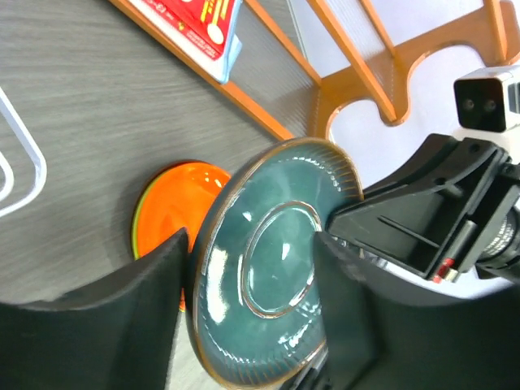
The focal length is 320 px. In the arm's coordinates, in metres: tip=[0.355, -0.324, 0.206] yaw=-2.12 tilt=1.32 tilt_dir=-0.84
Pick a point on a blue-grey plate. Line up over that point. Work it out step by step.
Blue-grey plate: pixel (255, 309)
Spot straight below the gripper: (235, 239)
Offset right in the picture ≈ 0.028 m
Offset up in the picture ≈ -0.034 m
Picture right, in the arm's axes = (cos(yaw), sin(yaw)) = (cos(-2.12), sin(-2.12)) = (-0.522, -0.853)
Picture up, in the arm's axes = (-sin(yaw), cos(yaw)) = (0.853, -0.522)
Move = offset right × picture right + offset up × picture up = 0.028 × (-0.522, -0.853) + (-0.034) × (0.853, -0.522) = (-0.044, -0.006) m
Goal = tip + move = (0.355, -0.324) + (-0.044, -0.006) = (0.311, -0.330) m
Length of the move = √((-0.044)² + (-0.006)²) = 0.044 m
Lined up to begin with (within 0.02 m)? 0.044 ≥ 0.02, so no
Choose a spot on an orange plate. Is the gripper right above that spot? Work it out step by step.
Orange plate: pixel (177, 198)
Spot straight below the gripper: (235, 239)
Offset right in the picture ≈ 0.061 m, after correcting for the viewing angle (in raw pixels, the point is left of the landing spot)
Offset up in the picture ≈ 0.065 m
Picture right, in the arm's axes = (cos(yaw), sin(yaw)) = (cos(-2.12), sin(-2.12)) = (-0.522, -0.853)
Picture up, in the arm's axes = (-sin(yaw), cos(yaw)) = (0.853, -0.522)
Move = offset right × picture right + offset up × picture up = 0.061 × (-0.522, -0.853) + 0.065 × (0.853, -0.522) = (0.024, -0.086) m
Goal = tip + move = (0.355, -0.324) + (0.024, -0.086) = (0.379, -0.410) m
Length of the move = √(0.024² + (-0.086)²) = 0.089 m
Lined up (within 0.02 m)? 0.089 ≥ 0.02, so no
